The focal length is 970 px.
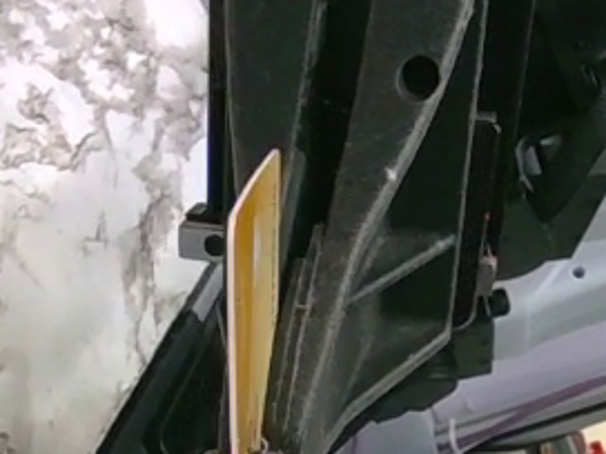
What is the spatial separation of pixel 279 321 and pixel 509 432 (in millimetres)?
697

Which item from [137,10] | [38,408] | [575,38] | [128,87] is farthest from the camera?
[137,10]

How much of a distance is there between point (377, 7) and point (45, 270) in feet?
0.843

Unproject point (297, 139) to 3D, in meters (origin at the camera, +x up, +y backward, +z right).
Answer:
(0.016, -0.187, -0.001)

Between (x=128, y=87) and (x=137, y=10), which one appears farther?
(x=137, y=10)

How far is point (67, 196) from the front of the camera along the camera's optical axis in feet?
1.462

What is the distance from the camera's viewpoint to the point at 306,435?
0.160m

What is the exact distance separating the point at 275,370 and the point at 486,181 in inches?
3.21

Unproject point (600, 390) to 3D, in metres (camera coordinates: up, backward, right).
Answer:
(-0.136, -0.785, 0.245)

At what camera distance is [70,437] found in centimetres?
37.8

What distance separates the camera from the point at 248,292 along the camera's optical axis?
144 millimetres

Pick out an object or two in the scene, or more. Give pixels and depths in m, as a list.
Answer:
- gold card [252, 308]: 0.149 m

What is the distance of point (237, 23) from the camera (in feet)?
0.640

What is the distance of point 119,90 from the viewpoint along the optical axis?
53.6 centimetres

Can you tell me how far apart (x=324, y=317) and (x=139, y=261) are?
0.325 m

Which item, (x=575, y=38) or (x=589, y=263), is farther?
(x=589, y=263)

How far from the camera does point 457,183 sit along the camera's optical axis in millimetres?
211

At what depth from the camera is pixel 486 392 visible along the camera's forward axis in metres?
0.821
